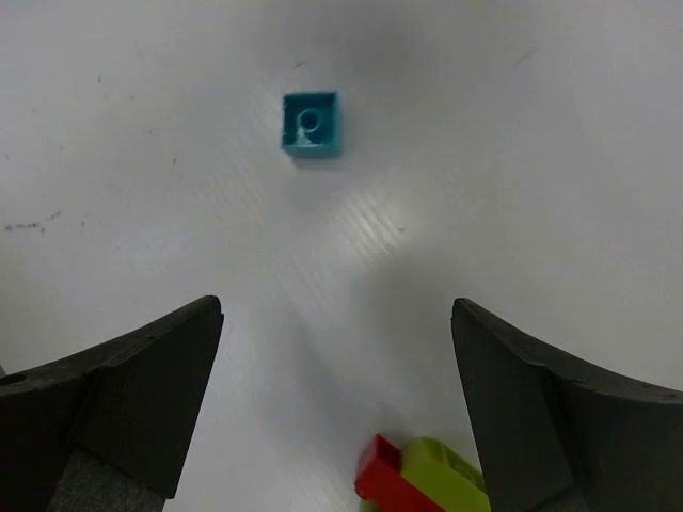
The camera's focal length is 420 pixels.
Operator: Report the depth value at pixel (48,48). Round it.
Robot: ~28 cm
Operator: Taking depth into account, what's the distance between pixel (533,477) and pixel (590,197)? Round it.
Robot: ~20 cm
Operator: What's the spatial distance between pixel (501,425) and pixel (102,56)? Round it.
Robot: ~32 cm
